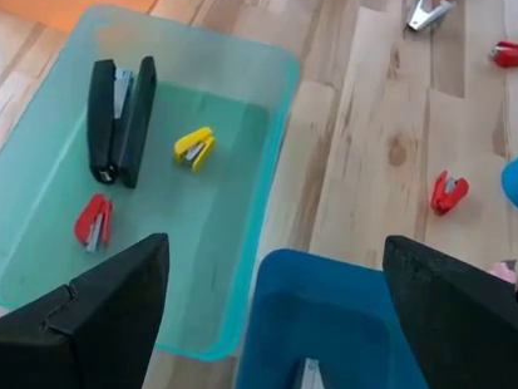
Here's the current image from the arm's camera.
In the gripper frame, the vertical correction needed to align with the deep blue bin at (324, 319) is 146mm down.
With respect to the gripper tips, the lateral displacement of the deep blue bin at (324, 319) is 53mm to the right.
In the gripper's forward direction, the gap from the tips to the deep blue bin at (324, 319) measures 166mm.
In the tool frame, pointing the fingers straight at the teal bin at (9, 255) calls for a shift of 187mm to the left and 95mm down.
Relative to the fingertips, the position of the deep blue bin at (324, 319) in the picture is lower.
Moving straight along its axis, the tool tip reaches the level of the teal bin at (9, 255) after 174mm.
